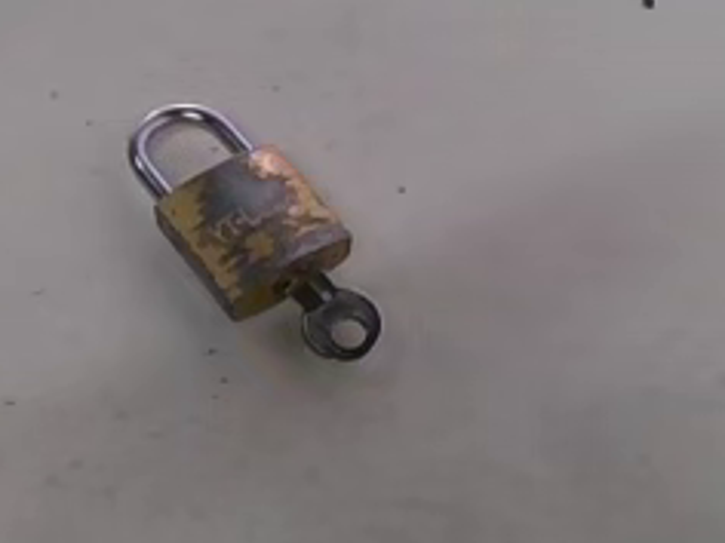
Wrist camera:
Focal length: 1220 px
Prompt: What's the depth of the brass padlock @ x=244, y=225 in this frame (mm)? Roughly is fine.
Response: 192

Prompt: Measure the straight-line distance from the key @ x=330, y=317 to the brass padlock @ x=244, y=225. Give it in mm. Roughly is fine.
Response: 20

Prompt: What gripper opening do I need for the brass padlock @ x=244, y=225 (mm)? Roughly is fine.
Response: 23

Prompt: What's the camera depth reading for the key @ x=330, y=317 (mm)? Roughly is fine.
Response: 193

